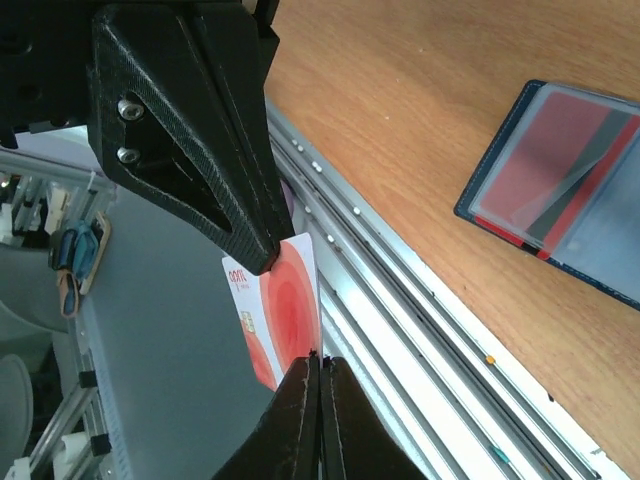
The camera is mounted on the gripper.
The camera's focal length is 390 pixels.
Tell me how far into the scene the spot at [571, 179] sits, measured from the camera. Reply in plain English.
Looks like 0.234 meters.
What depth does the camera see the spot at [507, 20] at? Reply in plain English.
0.282 meters.
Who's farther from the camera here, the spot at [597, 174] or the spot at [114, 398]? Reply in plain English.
The more distant is the spot at [114, 398].
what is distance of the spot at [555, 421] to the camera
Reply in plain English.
Roughly 0.234 meters.
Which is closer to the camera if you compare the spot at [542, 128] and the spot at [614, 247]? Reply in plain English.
The spot at [614, 247] is nearer.
